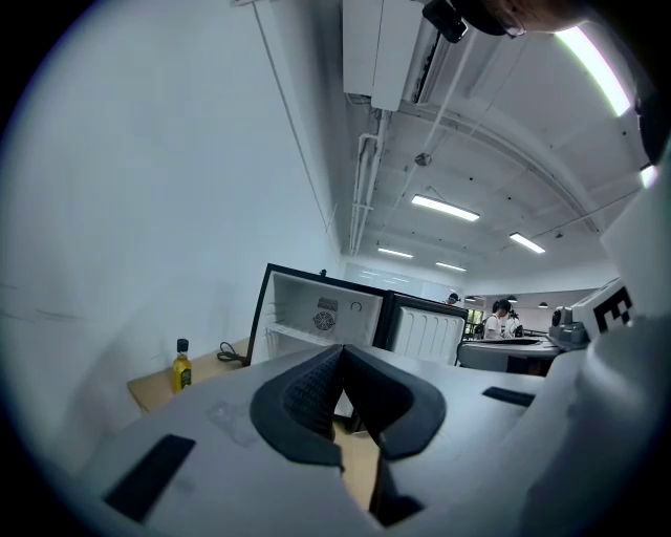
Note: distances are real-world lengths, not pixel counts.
Input: How far is point (397, 245) away from point (460, 238)? Tell me briefly.
Output: Best guess: 1.75 m.
Input: What distance is the fridge at (316, 316) from the camera at? Answer in a sentence. Don't guess: give 'unknown' if it isn't shown.
Output: That's 0.64 m.
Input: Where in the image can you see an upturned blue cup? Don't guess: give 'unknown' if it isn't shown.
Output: unknown
